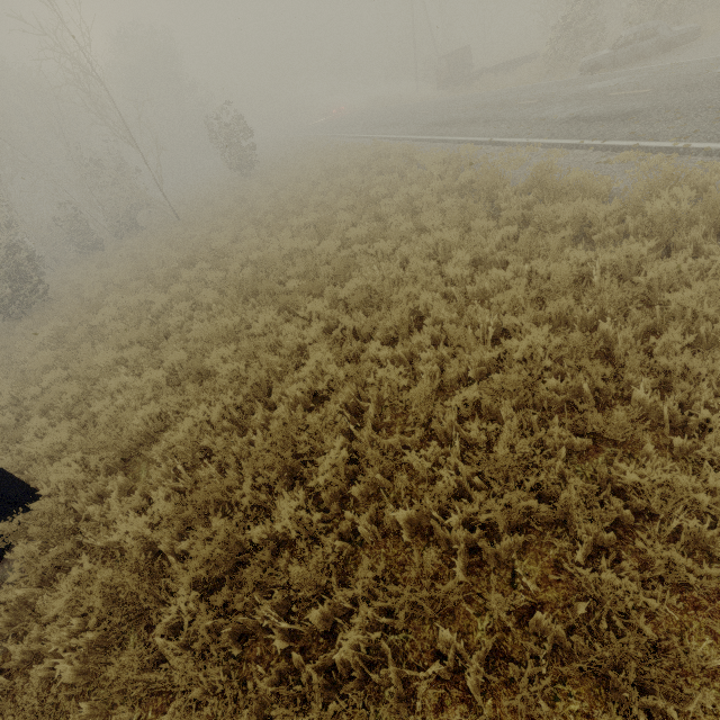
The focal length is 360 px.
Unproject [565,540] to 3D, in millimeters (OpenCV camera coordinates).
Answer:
(1843, 1621, 3232)

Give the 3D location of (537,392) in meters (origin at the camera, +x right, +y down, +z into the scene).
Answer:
(2.16, 0.39, 4.38)

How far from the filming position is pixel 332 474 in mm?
4156

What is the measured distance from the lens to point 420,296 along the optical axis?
6262 millimetres

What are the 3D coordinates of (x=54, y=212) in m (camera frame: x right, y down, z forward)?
(-18.60, -9.01, 21.92)

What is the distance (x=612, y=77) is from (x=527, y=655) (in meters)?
20.0

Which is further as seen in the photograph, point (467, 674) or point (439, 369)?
point (439, 369)

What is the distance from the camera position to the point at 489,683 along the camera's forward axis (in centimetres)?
269

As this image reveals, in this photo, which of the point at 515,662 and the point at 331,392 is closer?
the point at 515,662

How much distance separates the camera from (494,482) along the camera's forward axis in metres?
3.63

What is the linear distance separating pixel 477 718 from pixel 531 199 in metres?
8.56

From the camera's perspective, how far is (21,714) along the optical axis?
3.40 meters

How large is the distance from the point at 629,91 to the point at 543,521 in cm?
1512

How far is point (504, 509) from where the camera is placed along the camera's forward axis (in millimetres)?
3277

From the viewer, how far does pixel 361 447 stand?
172 inches

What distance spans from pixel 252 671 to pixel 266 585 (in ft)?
2.10

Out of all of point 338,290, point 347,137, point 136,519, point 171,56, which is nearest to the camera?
point 136,519

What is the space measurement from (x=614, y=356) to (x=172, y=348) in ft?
27.9

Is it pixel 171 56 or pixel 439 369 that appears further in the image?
pixel 171 56

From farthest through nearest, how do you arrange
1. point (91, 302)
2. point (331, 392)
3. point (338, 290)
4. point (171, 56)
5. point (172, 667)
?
point (171, 56) > point (91, 302) > point (338, 290) > point (331, 392) > point (172, 667)

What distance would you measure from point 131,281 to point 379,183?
10783 mm

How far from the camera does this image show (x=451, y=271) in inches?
264

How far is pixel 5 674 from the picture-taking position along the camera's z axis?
3.88 metres
